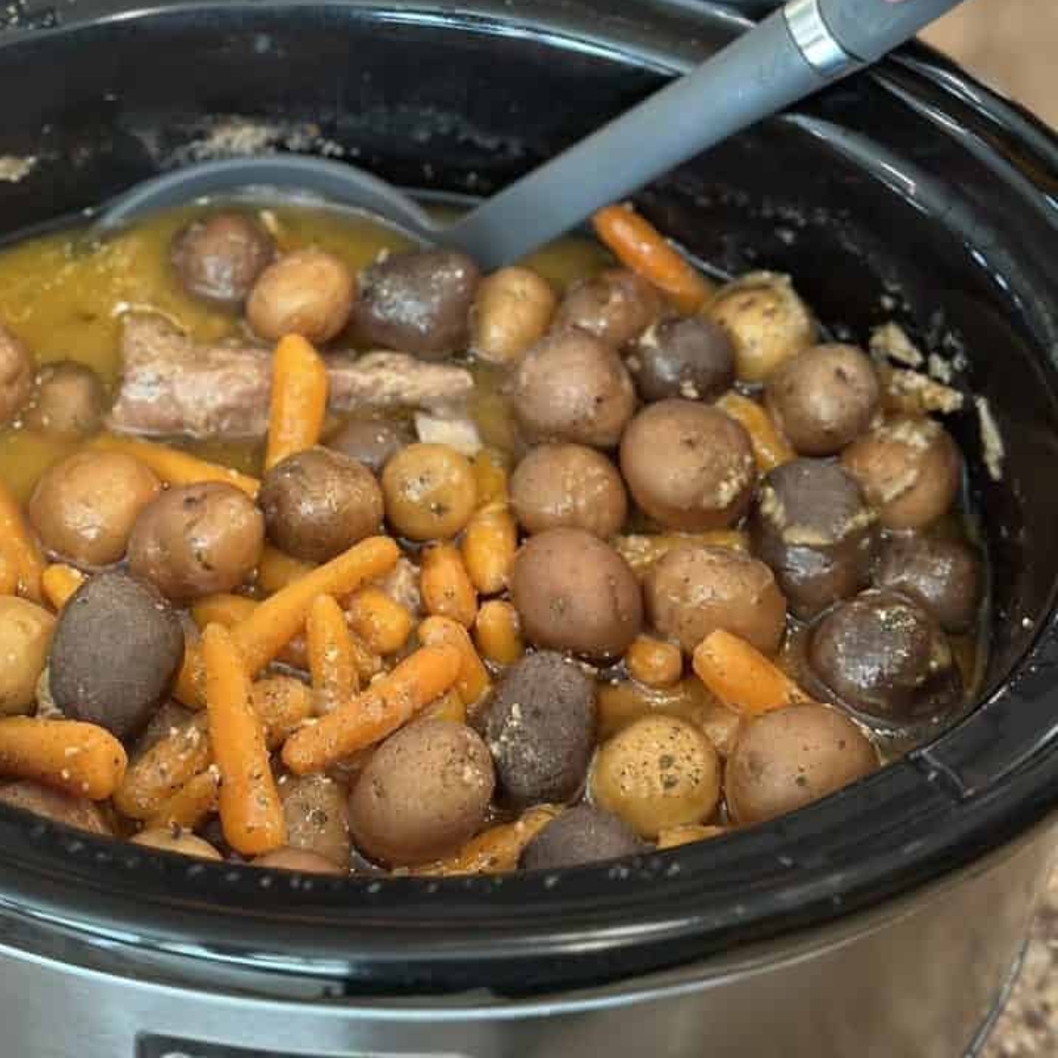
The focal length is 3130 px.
Please give distance of the point at 554,754 from the baby carrot near 238,752. No need to be exact. Around 0.08m
Please give distance of the point at 62,639 from the point at 315,277. No need to be exact. Around 0.16m
Which is closer: the point at 315,277, the point at 554,754? The point at 554,754
Give me the depth of the baby carrot near 238,752. No need to be exact. Around 0.73m
Need to know the nearer one: the point at 178,302 or the point at 62,639. The point at 62,639
